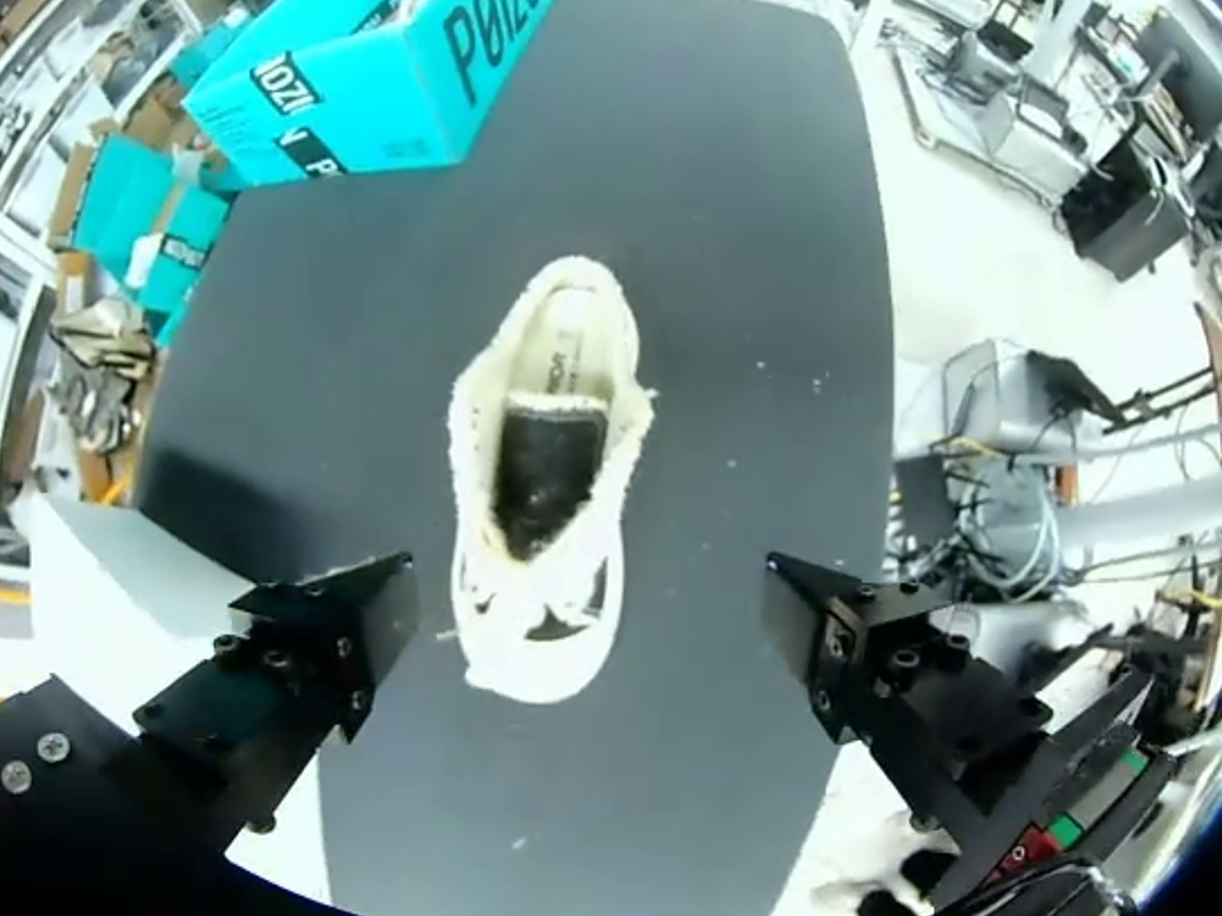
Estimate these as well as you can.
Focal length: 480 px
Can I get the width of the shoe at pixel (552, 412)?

7.9 centimetres.

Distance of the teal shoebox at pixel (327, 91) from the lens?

28.5 centimetres.

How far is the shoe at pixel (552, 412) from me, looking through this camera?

23.4 centimetres.

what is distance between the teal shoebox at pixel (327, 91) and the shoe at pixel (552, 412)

32.6 centimetres.

